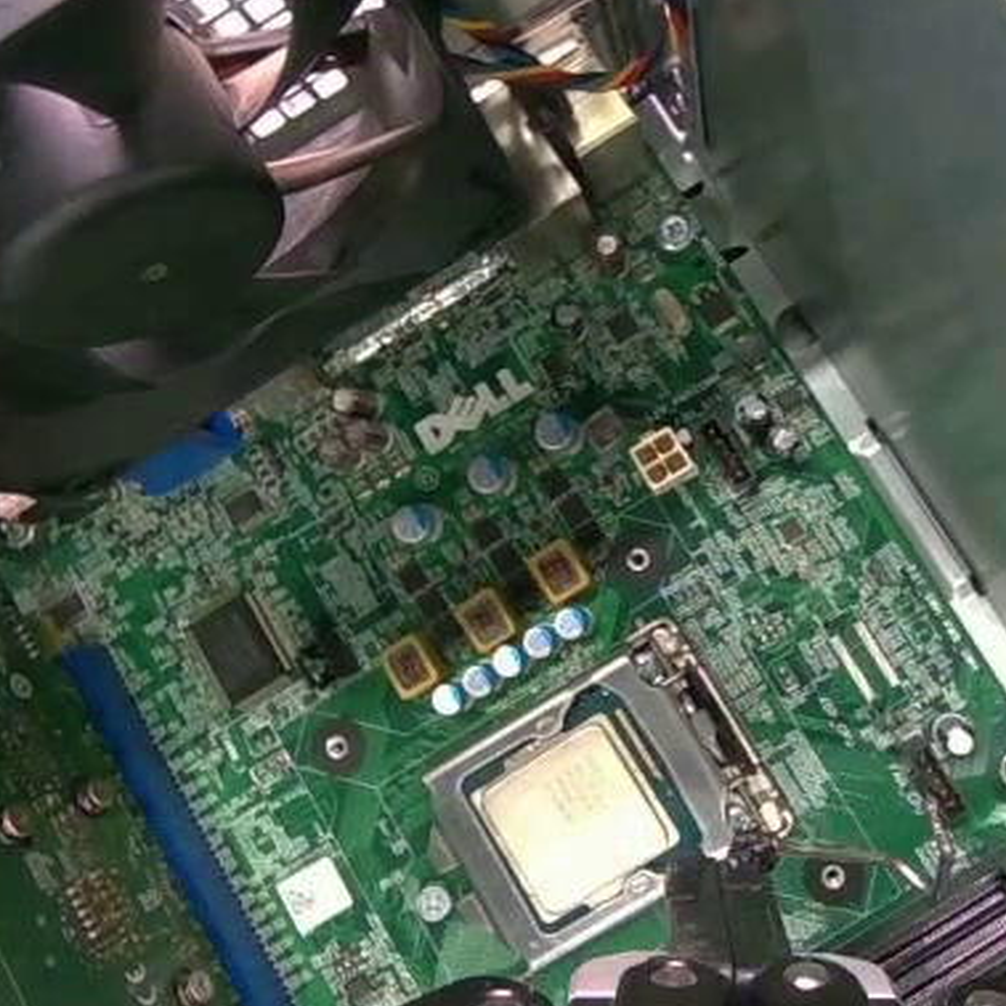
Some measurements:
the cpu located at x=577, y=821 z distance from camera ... 21cm.
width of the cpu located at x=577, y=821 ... 3cm.
